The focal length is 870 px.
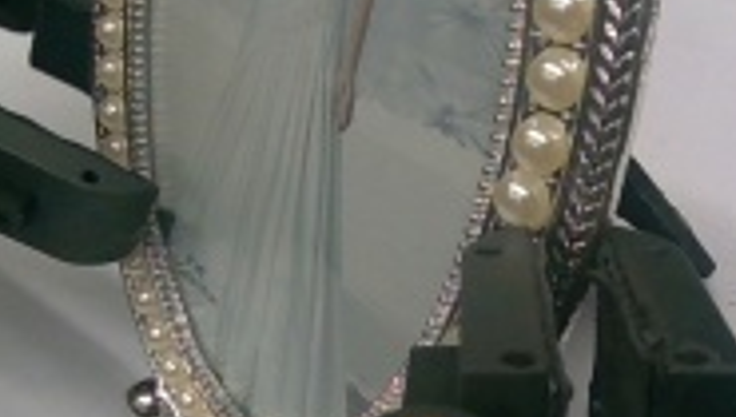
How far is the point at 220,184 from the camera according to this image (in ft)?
0.537

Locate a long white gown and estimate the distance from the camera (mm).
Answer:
(308, 129), 138 mm

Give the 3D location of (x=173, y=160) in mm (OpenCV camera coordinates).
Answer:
(-37, -9, 175)

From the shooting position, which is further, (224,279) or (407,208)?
(224,279)

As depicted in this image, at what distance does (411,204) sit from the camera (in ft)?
0.386

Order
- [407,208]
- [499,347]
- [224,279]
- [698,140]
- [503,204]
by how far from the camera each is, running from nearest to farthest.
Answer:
1. [499,347]
2. [503,204]
3. [407,208]
4. [224,279]
5. [698,140]

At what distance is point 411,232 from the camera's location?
0.118 m

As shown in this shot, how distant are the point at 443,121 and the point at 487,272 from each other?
0.096ft

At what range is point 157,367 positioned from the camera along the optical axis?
18.1cm

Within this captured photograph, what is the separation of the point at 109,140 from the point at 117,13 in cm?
2.5

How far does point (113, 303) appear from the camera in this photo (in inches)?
9.13

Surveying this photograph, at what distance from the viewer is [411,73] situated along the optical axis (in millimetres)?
115

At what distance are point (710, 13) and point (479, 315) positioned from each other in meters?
0.267

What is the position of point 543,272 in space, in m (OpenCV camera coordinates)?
(0.018, 0.006, 0.086)

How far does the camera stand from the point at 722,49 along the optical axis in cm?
28.8

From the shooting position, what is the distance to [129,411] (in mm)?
206

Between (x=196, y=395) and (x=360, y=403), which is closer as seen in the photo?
(x=360, y=403)

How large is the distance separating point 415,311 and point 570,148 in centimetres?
3.7
